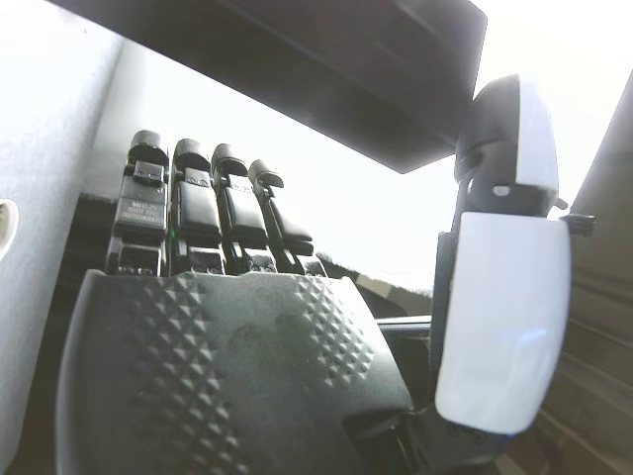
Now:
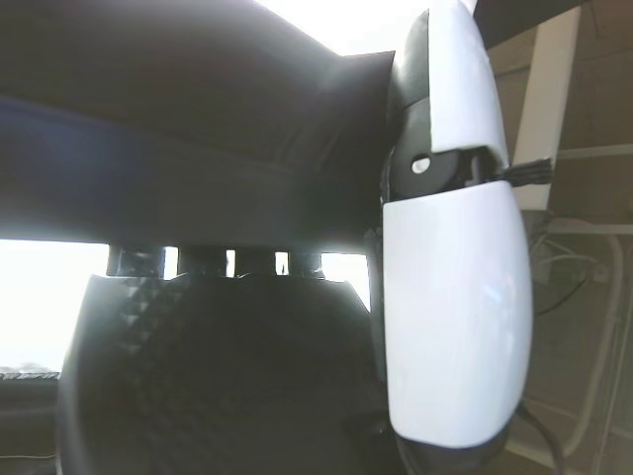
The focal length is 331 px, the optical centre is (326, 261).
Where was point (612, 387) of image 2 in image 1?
out of view
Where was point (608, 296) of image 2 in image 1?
out of view
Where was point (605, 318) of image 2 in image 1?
out of view
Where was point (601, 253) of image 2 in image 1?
out of view
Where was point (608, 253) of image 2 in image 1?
out of view
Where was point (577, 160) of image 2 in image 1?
out of view
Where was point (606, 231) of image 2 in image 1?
out of view
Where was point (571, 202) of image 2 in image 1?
out of view
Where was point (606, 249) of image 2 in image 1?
out of view
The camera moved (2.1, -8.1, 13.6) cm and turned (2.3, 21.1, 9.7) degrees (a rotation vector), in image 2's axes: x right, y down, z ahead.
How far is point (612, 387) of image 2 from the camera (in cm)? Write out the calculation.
Match in image 1: out of view, so can't triangulate
Depth by eye ≈ 188.2 cm
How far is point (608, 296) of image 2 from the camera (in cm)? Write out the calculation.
Match in image 1: out of view, so can't triangulate
Depth by eye ≈ 188.4 cm
